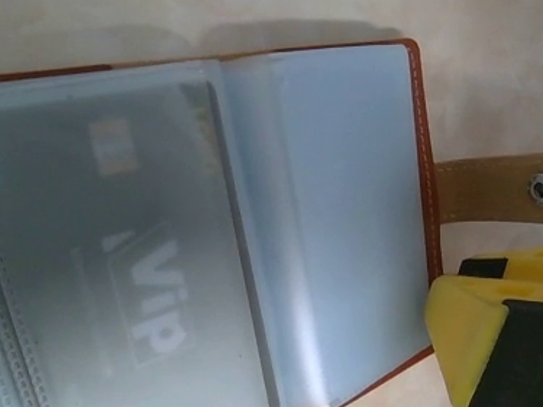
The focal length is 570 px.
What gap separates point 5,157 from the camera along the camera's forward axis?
108 mm

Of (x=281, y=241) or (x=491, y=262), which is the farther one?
(x=491, y=262)

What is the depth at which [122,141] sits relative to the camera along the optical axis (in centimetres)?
12.1

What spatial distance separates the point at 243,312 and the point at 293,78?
5.9 cm

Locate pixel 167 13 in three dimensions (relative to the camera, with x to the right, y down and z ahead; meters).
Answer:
(-0.025, -0.045, 0.141)

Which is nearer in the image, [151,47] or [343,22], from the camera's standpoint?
[151,47]

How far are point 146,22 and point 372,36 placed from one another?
0.075m

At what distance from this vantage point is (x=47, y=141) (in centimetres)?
11.3

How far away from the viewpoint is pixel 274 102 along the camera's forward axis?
0.143m

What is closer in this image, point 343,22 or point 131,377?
point 131,377

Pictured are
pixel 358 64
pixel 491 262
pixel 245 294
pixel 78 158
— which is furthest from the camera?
pixel 491 262

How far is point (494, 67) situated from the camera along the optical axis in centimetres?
21.9

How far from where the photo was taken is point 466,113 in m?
0.210

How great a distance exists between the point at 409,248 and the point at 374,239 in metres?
0.016

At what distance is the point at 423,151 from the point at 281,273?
0.066m

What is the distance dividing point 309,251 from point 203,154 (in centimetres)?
3.9

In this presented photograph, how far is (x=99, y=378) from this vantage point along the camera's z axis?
0.118 m

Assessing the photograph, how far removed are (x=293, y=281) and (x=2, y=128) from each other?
2.97 inches

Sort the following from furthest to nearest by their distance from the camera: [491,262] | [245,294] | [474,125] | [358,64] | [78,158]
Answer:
[474,125] → [491,262] → [358,64] → [245,294] → [78,158]

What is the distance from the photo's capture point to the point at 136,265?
0.403ft

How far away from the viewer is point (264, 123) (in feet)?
0.465

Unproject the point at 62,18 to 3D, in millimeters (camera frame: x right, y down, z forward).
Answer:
(-44, -39, 127)

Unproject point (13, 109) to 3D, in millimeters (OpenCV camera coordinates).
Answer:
(-48, -17, 110)
